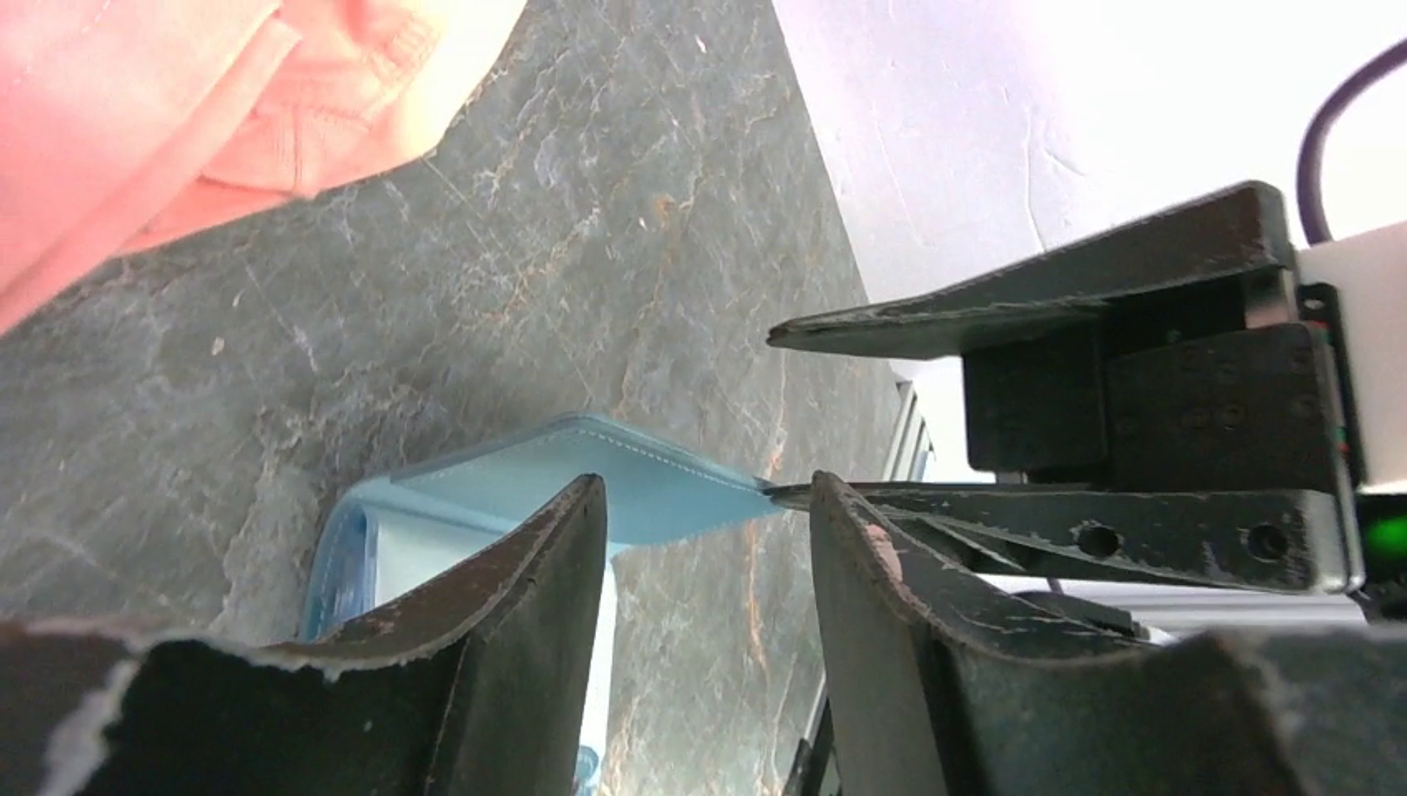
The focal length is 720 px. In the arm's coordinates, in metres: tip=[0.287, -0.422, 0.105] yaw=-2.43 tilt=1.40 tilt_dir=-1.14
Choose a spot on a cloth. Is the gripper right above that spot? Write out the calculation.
Cloth: pixel (198, 108)
Where the gripper would land: (431, 532)
Offset right in the picture: about -0.086 m
Offset up in the picture: about 0.057 m
Picture right, in the arm's axes = (cos(yaw), sin(yaw)) = (cos(-2.43), sin(-2.43)) = (-0.757, -0.653)
Picture up, in the arm's axes = (-sin(yaw), cos(yaw)) = (0.653, -0.757)
Move = offset right * picture right + offset up * picture up = -0.086 * (-0.757, -0.653) + 0.057 * (0.653, -0.757) = (0.102, 0.013) m
Target = tip + move = (0.287, -0.422) + (0.102, 0.013) = (0.389, -0.409) m
Length of the move = sqrt(0.102^2 + 0.013^2) = 0.103 m
Lined up (within 0.02 m)? 0.103 >= 0.02, so no
